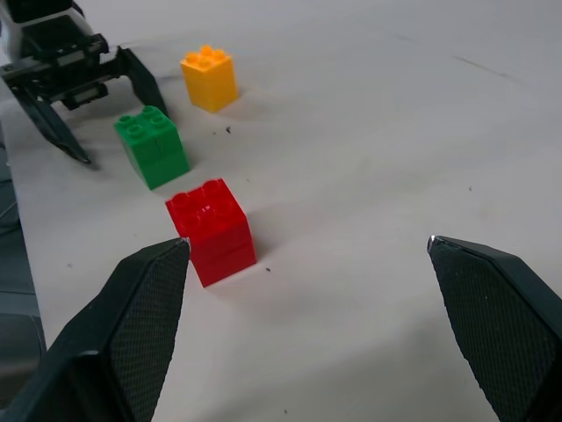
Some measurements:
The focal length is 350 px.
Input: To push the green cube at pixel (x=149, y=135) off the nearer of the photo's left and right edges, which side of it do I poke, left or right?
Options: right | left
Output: right
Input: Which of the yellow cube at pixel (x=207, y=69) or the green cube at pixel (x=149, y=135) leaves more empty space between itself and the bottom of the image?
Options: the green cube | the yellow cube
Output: the yellow cube
